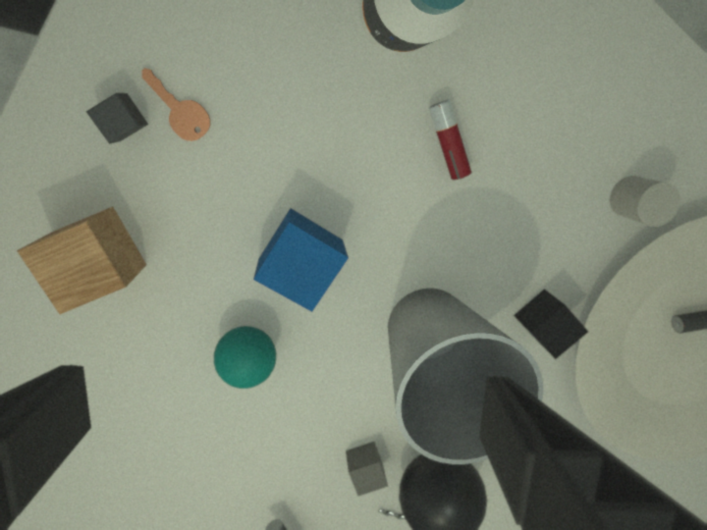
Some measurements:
Could you estimate how far the cube near x=83, y=260 is from the camera? (in inches) A rough figure will do. 11
Depth estimate for the block near x=300, y=260, please. (in inches) A rough figure will do. 12
Seen from the camera, which is farther off, the battery near x=450, y=139 or the point at x=258, y=443? point at x=258, y=443
